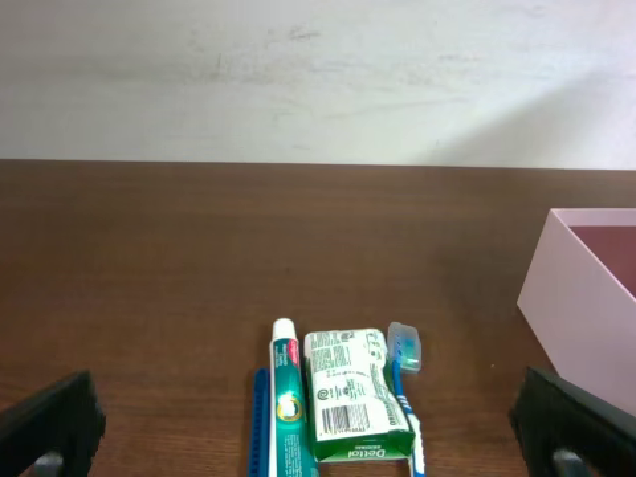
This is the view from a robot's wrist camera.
Q: The green packet @ (x=361, y=431): nearer than 36 centimetres to the end effector's fingertips? Reply YES or NO.
A: YES
Q: Q: lateral offset of the toothbrush @ (x=403, y=335) from the end effector's fingertips. Give it in centimeters. Roughly is fine.
A: 7 centimetres right
Q: Looking down the gripper's axis, how far ahead of the tips is the toothbrush @ (x=403, y=335) in centimeters? Roughly is fine.
A: approximately 19 centimetres
